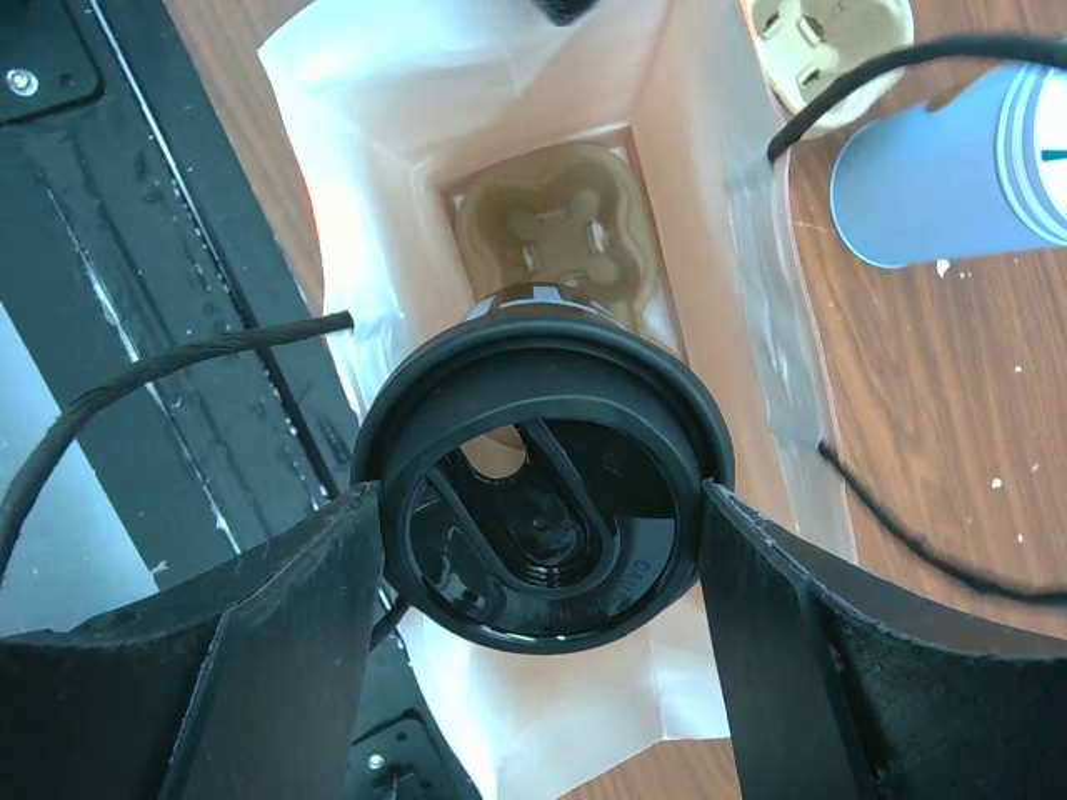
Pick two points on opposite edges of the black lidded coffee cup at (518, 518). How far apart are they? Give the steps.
Real span ≈ 7.7 cm
Endpoints: (451, 630), (631, 331)
Apparent span = √((631 − 451)² + (630 − 331)²) = 349 px
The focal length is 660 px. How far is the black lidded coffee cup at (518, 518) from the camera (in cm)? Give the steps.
Depth = focal length × real span / apparent span = 660 × 7.7 / 349 = 14.6 cm
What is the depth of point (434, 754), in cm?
44.2
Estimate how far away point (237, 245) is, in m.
0.38
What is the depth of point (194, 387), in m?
0.38
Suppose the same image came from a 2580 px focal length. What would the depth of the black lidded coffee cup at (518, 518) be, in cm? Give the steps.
Depth = focal length × real span / apparent span = 2580 × 7.7 / 349 = 56.9 cm
